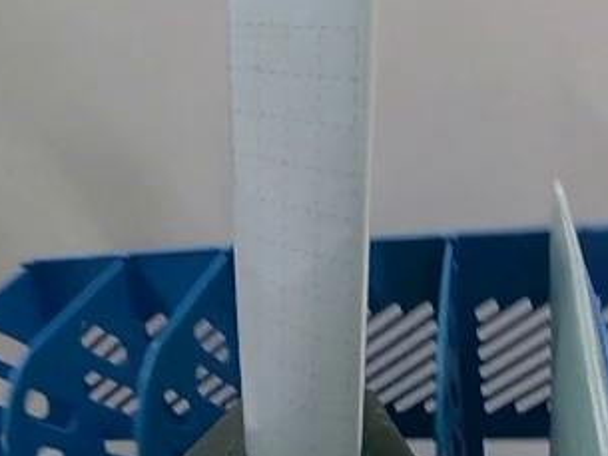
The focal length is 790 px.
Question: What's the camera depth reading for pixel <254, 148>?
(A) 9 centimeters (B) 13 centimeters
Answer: A

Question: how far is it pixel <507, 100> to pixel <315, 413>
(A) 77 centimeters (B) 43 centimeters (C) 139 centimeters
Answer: B

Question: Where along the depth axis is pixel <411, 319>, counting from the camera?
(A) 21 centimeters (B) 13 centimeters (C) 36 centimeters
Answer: C

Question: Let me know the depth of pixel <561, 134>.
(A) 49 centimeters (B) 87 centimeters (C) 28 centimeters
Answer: A

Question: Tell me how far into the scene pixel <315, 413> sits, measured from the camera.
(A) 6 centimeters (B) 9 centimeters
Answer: B

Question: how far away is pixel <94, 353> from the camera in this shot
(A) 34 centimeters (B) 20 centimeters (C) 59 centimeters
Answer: A

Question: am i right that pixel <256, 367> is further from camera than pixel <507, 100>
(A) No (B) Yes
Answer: A

